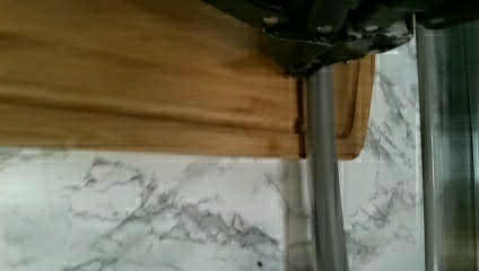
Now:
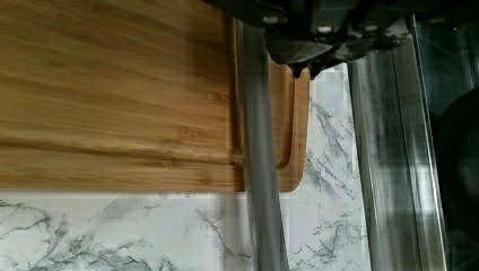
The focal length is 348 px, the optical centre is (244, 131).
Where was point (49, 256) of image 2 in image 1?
[142, 207]
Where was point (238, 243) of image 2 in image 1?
[300, 204]
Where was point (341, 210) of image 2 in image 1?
[398, 178]
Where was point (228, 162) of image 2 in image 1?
[293, 130]
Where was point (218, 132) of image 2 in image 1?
[285, 103]
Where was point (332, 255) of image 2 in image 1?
[386, 220]
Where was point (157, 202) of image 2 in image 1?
[229, 165]
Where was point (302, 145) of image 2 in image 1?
[365, 115]
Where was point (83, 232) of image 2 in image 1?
[169, 187]
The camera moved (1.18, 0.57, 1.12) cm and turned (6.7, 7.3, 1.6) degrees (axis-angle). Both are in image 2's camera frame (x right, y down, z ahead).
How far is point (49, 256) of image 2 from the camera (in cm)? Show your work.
Same point in image 1: (142, 207)
Lens distortion: small
Without the rotation = (142, 207) rotated by (-6.7, -7.3, -1.6) degrees = (90, 260)
Disparity in x = 90 - 49 = 41 px
Pixels from centre = 90 - 244 = -154 px
Depth = (focal length * move right - pixels from centre * move ahead) / disparity = (348 * 1.18 - (-154) * 1.12) / 41 = (410.64 - (-172.48)) / 41 = 583.12 / 41 = 14.2 cm
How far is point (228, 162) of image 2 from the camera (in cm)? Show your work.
Same point in image 1: (293, 130)
Lens distortion: small
Without the rotation = (293, 130) rotated by (-6.7, -7.3, -1.6) degrees = (249, 170)
Disparity in x = 249 - 228 = 21 px
Pixels from centre = 249 - 244 = 5 px
Depth = (focal length * move right - pixels from centre * move ahead) / disparity = (348 * 1.18 - 5 * 1.12) / 21 = (410.64 - 5.6) / 21 = 405.04 / 21 = 19.3 cm
